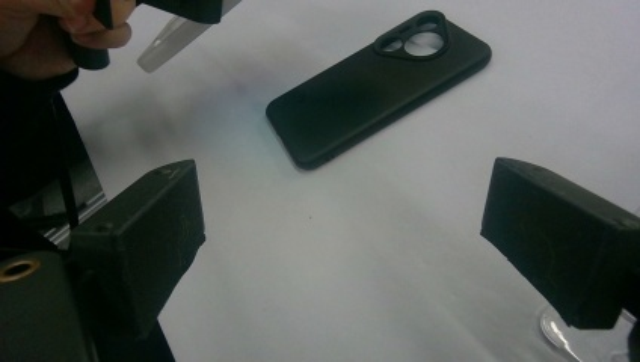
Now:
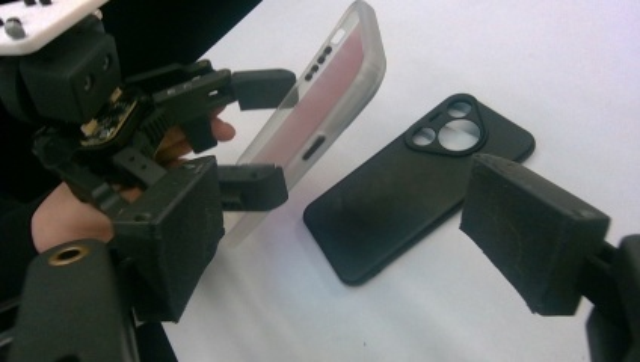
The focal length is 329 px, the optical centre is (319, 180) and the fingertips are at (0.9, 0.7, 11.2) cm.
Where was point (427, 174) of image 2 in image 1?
[391, 74]
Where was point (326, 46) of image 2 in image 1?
out of view
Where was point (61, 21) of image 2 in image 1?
out of view
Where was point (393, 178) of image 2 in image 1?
[358, 77]
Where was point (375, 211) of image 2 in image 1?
[336, 103]
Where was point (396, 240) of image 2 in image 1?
[353, 126]
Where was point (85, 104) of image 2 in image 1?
out of view
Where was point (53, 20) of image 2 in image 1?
out of view
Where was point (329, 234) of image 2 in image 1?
[288, 121]
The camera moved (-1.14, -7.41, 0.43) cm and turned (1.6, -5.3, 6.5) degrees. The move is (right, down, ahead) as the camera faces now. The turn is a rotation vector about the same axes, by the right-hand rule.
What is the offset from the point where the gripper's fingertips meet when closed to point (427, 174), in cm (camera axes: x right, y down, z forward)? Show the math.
Match in image 1: (391, 74)
Lens distortion: small
Without the rotation = (391, 74) rotated by (-1.6, 5.3, -6.5) degrees = (410, 72)
Disparity in y = 72 - 174 = -102 px
Pixels from centre = 72 - 180 = -108 px
Depth = (focal length * move down - pixels from centre * move ahead) / disparity = (329 * (-7.41) - (-108) * 0.43) / (-102) = (-2437.89 - (-46.44)) / (-102) = -2391.45 / (-102) = 23.4 cm
Right of the camera = (x - centre x) * depth / focal length = (427 - 319) * 23.4 / 329 = 7.7 cm
Down from the camera = (y - centre y) * depth / focal length = (174 - 180) * 23.4 / 329 = -0.4 cm
From the fingertips = (right, down, depth) - fingertips = (7.7, -0.4, 23.4) - (0.9, 0.7, 11.2) = (6.8, -1.1, 12.2) cm
If I closed now, would that point be between the fingertips? no
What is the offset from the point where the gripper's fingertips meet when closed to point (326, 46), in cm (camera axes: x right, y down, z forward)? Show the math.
Match in image 1: out of view, so can't triangulate
Depth by eye ≈ 18.3 cm
Right of the camera = (x - centre x) * depth / focal length = (326 - 319) * 18.3 / 329 = 0.4 cm
Down from the camera = (y - centre y) * depth / focal length = (46 - 180) * 18.3 / 329 = -7.5 cm
From the fingertips = (right, down, depth) - fingertips = (0.4, -7.5, 18.3) - (0.9, 0.7, 11.2) = (-0.5, -8.2, 7.1) cm
If I closed now, would that point be between the fingertips? no
